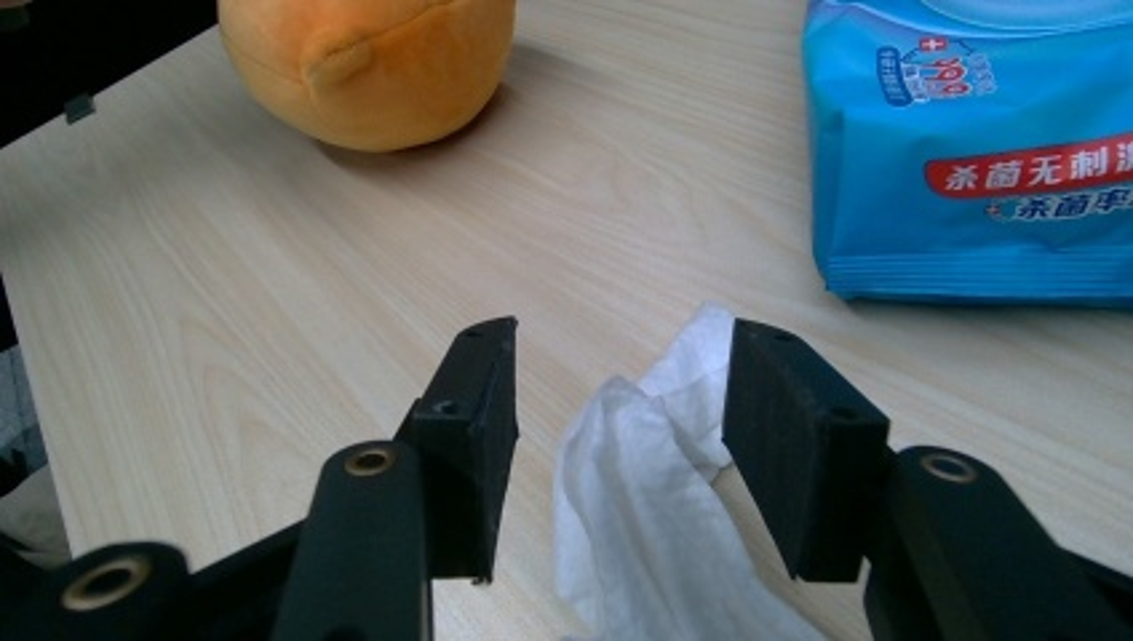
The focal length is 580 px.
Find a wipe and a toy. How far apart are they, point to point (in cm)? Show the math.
Wipe: pixel (968, 94), depth ≈ 14.2 cm
Toy: pixel (375, 73), depth ≈ 23.9 cm
Gap across the image ≈ 18.4 cm
Depth gap = 23.9 - 14.2 = 9.7 cm
Total distance = √(gap across the image² + depth gap²) = √(18.4² + 9.7²) = 20.8 cm
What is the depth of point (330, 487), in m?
0.063
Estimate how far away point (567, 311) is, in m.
0.212
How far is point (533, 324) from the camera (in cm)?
21.2
